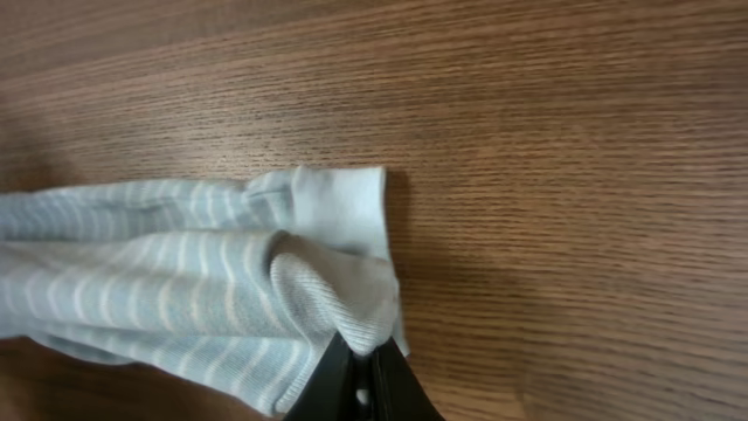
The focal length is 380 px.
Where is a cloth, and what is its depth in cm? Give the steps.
Location: (201, 278)
Opposite edges: (190, 181), (207, 385)
Span in pixels = sqrt((207 - 190)^2 + (385 - 181)^2) = 205 px
Actual span: about 8.6 cm
Distance = focal length * actual span / span in pixels = 380 * 8.6 / 205 = 15.9 cm
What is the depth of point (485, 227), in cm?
12.9
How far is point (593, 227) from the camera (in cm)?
11.8
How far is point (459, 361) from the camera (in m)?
0.131
